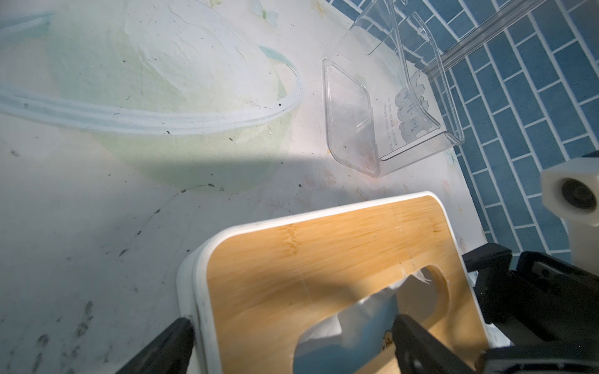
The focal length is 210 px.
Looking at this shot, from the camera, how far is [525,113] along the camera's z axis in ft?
1.682

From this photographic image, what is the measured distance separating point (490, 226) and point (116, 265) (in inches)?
30.95

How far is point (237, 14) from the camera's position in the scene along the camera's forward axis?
23.8 centimetres

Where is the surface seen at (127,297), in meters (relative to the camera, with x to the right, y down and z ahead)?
(-0.098, 0.054, 0.124)

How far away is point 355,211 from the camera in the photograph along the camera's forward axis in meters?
0.122

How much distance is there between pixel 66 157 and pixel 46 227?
0.131 feet

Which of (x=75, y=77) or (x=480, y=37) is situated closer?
(x=75, y=77)

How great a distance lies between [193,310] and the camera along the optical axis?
82 millimetres

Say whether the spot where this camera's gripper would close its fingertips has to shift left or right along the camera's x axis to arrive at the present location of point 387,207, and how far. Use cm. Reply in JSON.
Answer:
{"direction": "right", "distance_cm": 6.1}

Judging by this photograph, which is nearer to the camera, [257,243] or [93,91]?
[257,243]

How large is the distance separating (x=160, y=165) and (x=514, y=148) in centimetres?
76.5

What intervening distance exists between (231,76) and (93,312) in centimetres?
20.4

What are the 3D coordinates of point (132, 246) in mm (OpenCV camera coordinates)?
(-101, 27, 132)

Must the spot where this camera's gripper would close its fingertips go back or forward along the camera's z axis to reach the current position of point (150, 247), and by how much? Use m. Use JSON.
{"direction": "forward", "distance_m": 0.041}

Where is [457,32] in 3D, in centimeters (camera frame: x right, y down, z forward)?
(43.0, -41.0, 54.7)

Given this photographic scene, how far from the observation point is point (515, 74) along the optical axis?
1.719 ft

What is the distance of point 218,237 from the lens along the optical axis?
84 millimetres

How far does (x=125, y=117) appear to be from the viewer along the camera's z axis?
0.148m

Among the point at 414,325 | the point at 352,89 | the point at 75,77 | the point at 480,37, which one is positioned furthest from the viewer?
the point at 480,37

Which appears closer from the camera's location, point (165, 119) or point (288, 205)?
point (165, 119)

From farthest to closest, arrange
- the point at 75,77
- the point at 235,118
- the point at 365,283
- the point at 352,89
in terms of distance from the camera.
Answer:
the point at 352,89
the point at 235,118
the point at 75,77
the point at 365,283

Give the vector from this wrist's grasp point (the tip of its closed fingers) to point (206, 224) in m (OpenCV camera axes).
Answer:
(-0.066, -0.033, 0.065)

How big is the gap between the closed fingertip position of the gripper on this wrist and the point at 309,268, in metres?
0.022

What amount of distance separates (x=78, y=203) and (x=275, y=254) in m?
0.124

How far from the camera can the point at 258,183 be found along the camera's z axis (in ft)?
0.640

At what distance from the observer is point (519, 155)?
523 millimetres
